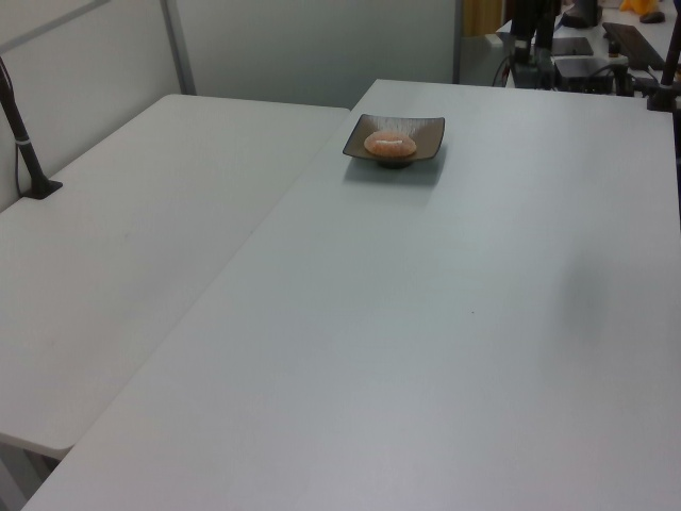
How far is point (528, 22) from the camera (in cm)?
94.1
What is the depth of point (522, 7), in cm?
93.7
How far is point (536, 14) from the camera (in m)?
0.971
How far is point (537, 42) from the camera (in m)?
1.062
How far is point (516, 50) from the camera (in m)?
0.986
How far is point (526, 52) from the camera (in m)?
0.987
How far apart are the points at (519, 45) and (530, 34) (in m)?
0.023
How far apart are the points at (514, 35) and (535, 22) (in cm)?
3.9
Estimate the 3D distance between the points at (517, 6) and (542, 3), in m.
0.050
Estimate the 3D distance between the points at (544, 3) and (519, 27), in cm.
4.7
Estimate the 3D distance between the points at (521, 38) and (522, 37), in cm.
0.3
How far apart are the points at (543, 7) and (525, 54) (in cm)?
6.9
